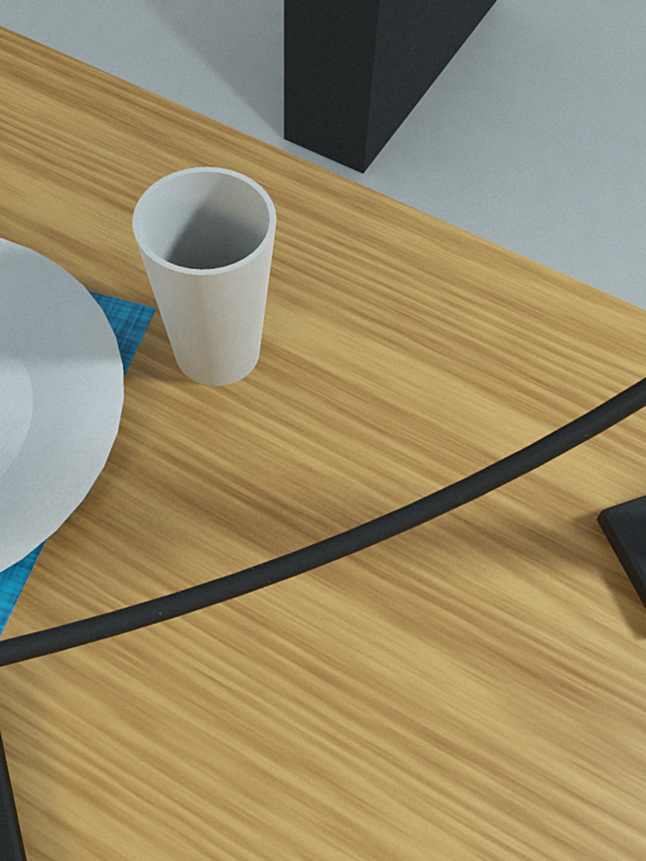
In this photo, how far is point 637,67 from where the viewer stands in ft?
6.048

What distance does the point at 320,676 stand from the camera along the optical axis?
0.465m

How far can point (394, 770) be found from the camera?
1.458 ft

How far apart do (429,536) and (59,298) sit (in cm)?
23.8

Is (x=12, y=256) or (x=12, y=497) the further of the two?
(x=12, y=256)

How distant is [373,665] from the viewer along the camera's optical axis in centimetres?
46.8

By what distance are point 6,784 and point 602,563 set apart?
0.293 metres

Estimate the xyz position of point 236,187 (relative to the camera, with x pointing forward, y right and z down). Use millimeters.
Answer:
(484, -41, -117)

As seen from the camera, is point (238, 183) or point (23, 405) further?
point (23, 405)

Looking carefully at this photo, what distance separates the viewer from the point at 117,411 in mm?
512

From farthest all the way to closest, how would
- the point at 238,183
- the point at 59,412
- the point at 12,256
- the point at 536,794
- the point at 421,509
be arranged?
the point at 12,256
the point at 59,412
the point at 238,183
the point at 536,794
the point at 421,509

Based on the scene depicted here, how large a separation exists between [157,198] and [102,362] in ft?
0.320

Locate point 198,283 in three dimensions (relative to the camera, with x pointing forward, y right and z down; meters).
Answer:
(0.455, -0.056, -0.066)

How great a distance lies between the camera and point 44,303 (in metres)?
0.552

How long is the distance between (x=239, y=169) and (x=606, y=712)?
380mm

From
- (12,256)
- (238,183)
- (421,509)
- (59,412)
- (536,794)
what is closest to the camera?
(421,509)

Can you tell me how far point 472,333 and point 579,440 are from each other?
0.844ft

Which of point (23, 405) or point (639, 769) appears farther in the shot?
point (23, 405)

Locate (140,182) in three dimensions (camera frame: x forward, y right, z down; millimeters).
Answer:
(618, -112, -151)

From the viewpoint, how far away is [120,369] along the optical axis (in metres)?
0.526

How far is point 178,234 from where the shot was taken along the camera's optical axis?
19.89 inches

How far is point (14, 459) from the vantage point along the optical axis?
512mm

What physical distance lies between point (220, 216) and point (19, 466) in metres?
0.161
